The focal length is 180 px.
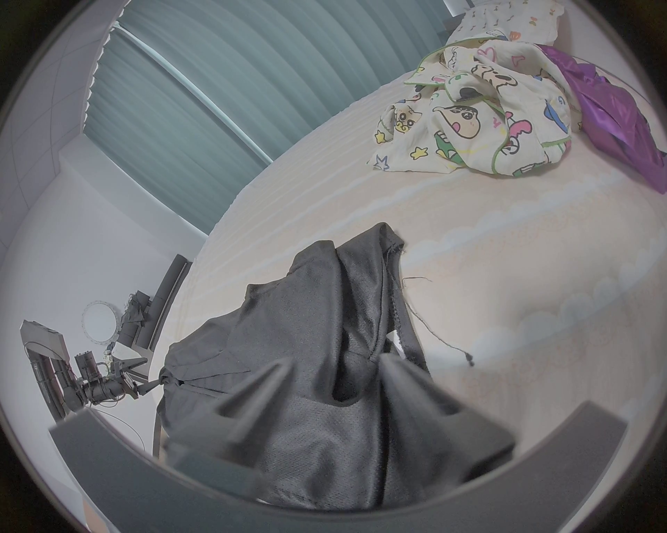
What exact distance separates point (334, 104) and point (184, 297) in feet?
4.937

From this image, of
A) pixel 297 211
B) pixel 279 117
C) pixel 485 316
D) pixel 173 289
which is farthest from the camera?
pixel 173 289

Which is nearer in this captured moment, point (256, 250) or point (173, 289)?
point (256, 250)

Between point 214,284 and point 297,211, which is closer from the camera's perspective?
point 297,211

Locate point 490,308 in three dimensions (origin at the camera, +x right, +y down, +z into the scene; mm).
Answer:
(92, 24, 83)

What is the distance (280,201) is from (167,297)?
2.209 meters

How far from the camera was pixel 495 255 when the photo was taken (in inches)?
3.70

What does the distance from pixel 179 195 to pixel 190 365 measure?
233.3 centimetres

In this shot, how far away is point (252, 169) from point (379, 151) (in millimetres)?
1690

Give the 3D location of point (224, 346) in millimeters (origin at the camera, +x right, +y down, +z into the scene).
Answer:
(-156, 115, 222)

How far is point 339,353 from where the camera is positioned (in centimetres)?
11.0

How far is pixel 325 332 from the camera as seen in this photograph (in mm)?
119

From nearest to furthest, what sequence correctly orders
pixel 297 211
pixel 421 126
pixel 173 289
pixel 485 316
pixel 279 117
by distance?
pixel 485 316, pixel 421 126, pixel 297 211, pixel 279 117, pixel 173 289

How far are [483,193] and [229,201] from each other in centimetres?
219.9

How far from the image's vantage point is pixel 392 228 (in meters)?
0.161

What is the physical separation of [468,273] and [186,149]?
2190mm

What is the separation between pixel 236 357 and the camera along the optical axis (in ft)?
0.575

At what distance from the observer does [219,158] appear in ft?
4.459

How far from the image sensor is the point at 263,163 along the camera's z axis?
1.431 meters

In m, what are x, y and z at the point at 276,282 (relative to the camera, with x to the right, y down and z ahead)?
(-0.065, 0.019, 0.202)

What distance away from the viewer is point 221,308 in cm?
31.5

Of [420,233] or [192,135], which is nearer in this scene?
[420,233]

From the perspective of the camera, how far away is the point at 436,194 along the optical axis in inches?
5.84
